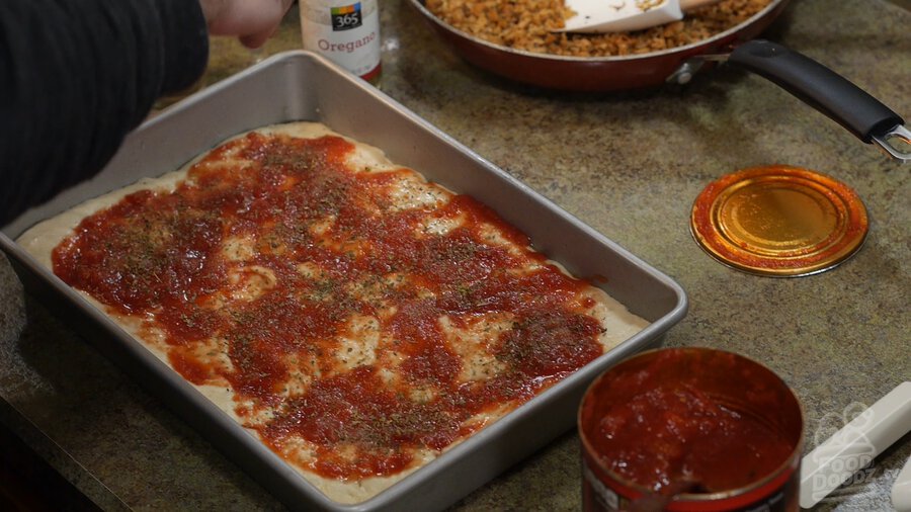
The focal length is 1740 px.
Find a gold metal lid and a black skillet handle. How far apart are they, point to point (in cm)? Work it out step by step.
Gold metal lid: at (779, 220), depth ≈ 101.0 cm
Black skillet handle: at (817, 88), depth ≈ 99.1 cm
Difference in the image plane ≈ 7.7 cm
Depth difference = 101.0 − 99.1 = 1.9 cm
Straight-line distance = √(difference in the image plane² + depth difference²) = √(7.7² + 1.9²) = 7.9 cm
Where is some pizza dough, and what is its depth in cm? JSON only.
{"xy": [333, 300], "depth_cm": 96.4}
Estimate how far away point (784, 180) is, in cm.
103.7
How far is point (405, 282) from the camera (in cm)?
97.3
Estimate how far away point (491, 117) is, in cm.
109.8
